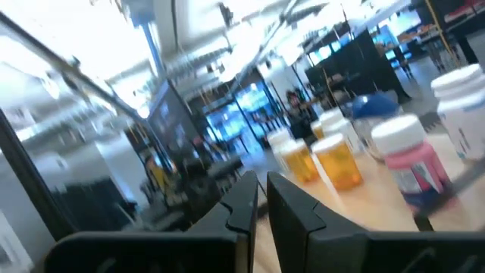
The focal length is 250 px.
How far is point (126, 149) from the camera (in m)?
4.256
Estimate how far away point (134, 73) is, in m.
3.849
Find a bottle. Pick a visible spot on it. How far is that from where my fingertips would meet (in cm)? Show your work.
Where the fingertips would meet: at (264, 179), depth ≈ 10.9 cm
Bottle: at (411, 159), depth ≈ 19.9 cm
Ahead = object depth − fingertip depth = 19.9 − 10.9 = 9.0 cm
Right of the fingertips ≈ 13.0 cm
Down from the fingertips ≈ -0.1 cm
Distance = √(ahead² + right² + down²) = √(9.0² + 13.0² + (-0.1)²) = 15.8 cm
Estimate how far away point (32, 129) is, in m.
3.582
